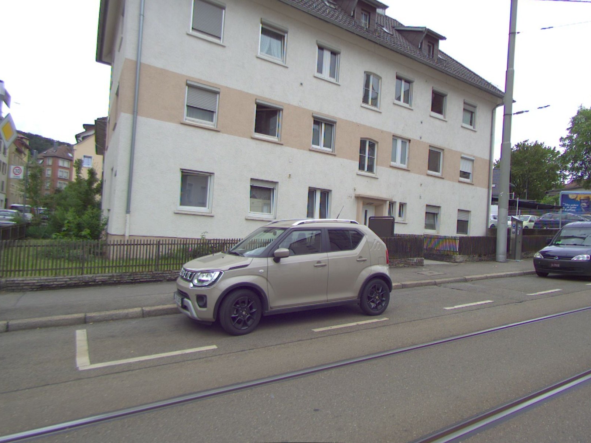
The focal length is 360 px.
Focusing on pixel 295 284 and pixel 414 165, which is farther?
pixel 414 165

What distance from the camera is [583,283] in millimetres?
9190

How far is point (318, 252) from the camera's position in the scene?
571 cm

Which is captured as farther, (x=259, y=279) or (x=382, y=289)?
(x=382, y=289)

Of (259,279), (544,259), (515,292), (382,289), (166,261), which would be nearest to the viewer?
(259,279)

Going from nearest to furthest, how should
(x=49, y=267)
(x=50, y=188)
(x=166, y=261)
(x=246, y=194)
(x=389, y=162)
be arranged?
(x=49, y=267) → (x=166, y=261) → (x=246, y=194) → (x=389, y=162) → (x=50, y=188)

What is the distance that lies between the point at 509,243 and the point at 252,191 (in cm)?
1064

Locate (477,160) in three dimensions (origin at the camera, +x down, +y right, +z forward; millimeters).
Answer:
(-3342, 10397, 20568)

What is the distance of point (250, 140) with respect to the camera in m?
13.5

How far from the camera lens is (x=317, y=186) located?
600 inches

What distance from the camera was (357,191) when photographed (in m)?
15.9

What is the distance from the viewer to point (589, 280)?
9859mm

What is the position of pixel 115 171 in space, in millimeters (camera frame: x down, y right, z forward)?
(-1457, -5521, 11258)

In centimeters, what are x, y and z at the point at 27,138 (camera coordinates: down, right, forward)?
(-1652, -5545, 7641)

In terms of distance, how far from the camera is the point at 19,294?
6.62 metres

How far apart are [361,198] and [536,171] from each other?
193 ft

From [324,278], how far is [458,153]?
1692 cm

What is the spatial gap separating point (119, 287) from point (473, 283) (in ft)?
26.9

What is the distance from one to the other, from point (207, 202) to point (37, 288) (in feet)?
21.1

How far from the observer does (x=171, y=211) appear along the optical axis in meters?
12.1

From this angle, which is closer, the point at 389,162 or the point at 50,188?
the point at 389,162

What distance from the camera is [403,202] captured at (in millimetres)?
17684

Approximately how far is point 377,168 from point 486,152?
8.62 m
